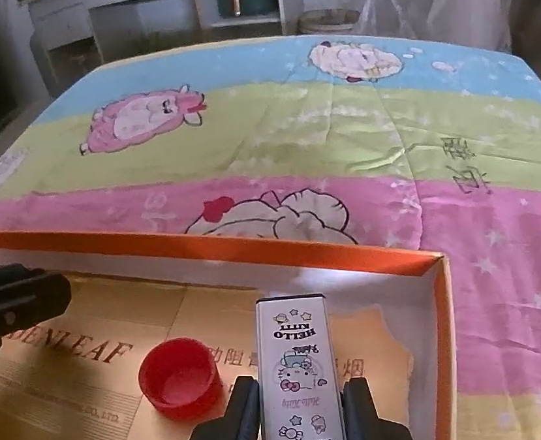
> At what distance from the camera does the surface at (520, 380) appear?
A. 13cm
B. 20cm
A
> distance from camera to the surface at (465, 168)?
A. 13cm
B. 23cm
C. 41cm
B
> Depth to the surface at (525, 252), please.
A. 29cm
B. 18cm
B
> How far is the surface at (355, 231) beyond the surface at (354, 412) as seen from the camera?
A. 17cm
B. 11cm
B
